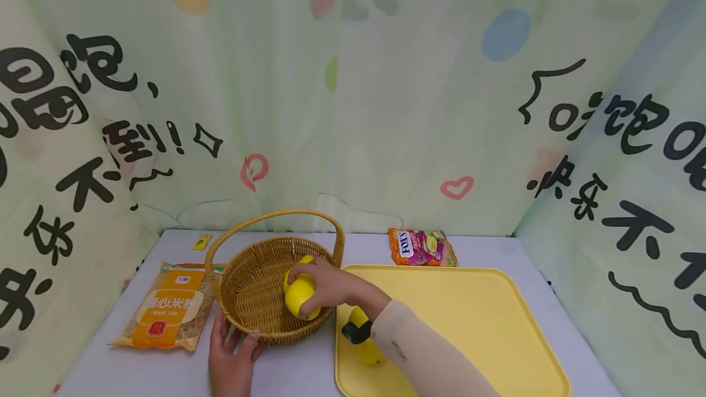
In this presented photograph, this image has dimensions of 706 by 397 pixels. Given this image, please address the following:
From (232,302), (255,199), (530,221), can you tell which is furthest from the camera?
(530,221)

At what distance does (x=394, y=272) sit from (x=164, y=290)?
0.509 m

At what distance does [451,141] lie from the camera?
2.139ft

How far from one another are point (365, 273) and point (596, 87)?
0.615 meters

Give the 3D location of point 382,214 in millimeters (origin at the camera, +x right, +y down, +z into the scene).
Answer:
(80, 47, 793)

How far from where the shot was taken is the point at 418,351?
410 millimetres

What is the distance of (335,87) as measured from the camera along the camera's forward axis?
54.9cm

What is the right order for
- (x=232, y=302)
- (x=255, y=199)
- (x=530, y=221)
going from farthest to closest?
(x=530, y=221)
(x=255, y=199)
(x=232, y=302)

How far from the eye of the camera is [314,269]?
53.6cm

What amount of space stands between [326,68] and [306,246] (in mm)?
432

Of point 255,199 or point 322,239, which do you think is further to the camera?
point 322,239

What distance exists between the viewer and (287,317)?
60.2 cm

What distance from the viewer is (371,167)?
68.1 cm

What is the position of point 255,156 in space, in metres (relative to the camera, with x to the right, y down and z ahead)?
(-0.231, -0.111, 0.670)

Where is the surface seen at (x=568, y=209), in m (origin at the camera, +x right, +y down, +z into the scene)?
(0.511, 0.030, 0.705)

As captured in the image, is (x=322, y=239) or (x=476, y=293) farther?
(x=322, y=239)

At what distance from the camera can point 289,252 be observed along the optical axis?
0.705 m

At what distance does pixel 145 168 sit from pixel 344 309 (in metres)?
0.582

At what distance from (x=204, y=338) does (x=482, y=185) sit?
0.731 metres

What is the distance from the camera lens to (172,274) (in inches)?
24.87

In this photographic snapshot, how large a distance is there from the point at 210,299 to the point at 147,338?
12.5cm

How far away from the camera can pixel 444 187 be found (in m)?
0.736
